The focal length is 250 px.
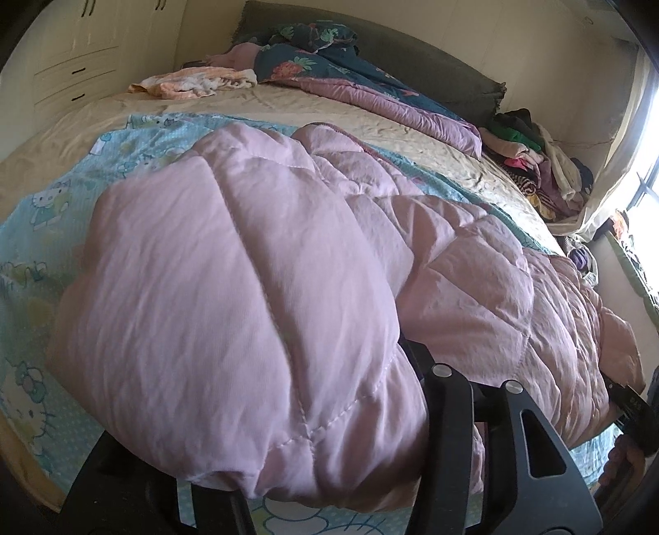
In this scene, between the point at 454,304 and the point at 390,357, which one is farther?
the point at 454,304

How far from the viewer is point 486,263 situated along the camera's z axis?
13.7cm

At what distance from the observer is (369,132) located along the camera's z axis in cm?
68.3

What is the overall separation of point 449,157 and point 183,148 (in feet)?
2.887

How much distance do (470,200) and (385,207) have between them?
460 mm

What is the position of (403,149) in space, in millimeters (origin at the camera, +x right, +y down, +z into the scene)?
(212, -325, 659)

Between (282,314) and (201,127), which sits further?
(201,127)

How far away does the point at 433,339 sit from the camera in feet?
0.346

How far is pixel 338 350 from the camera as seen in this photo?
6.4 cm

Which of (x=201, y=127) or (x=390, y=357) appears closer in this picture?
(x=390, y=357)

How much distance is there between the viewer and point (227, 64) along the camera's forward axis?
1005 millimetres

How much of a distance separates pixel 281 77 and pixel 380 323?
48.15 inches

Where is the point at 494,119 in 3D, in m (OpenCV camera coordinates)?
(1.299, -1.119, 1.443)

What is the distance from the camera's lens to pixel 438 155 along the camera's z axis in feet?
2.582

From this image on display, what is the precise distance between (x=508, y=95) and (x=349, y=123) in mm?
1985

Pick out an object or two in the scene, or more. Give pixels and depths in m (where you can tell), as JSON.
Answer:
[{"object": "blue floral quilt", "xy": [330, 70], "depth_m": 0.922}, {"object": "crumpled peach cloth", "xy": [194, 82], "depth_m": 0.624}, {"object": "large pink quilted coat", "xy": [255, 255], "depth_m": 0.070}, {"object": "cyan cartoon-print sheet", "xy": [45, 231]}]

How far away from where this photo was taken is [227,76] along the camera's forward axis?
748 mm

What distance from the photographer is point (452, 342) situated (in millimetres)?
102
